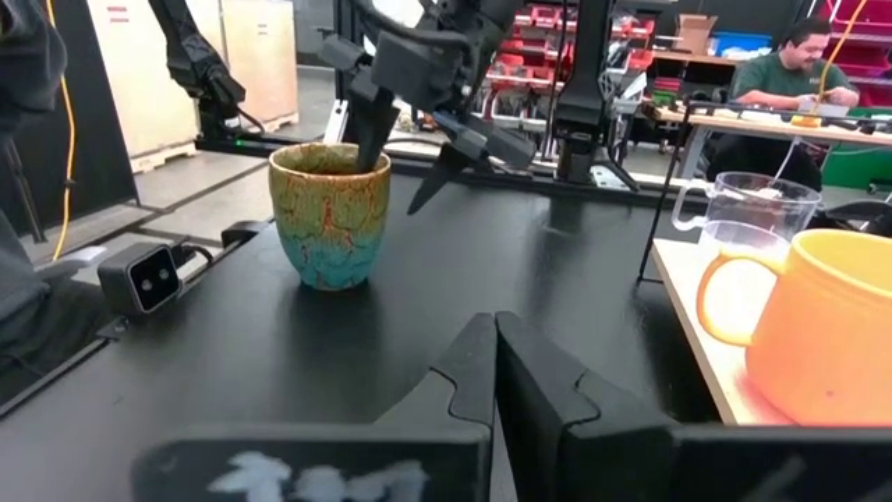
[request] Camera distance of the mug at column 329, row 201?
a: 352 millimeters b: 728 millimeters
[reply] a: 352 millimeters
[request] Check whether the width of the mug at column 329, row 201 is under 40 millimeters.
a: Yes b: No
[reply] b: No
[request] Length of the mug at column 329, row 201?
a: 133 millimeters b: 88 millimeters
[reply] a: 133 millimeters
[request] Say the depth of the orange cup at column 818, row 342.
a: 791 millimeters b: 220 millimeters c: 417 millimeters d: 1503 millimeters
[reply] b: 220 millimeters
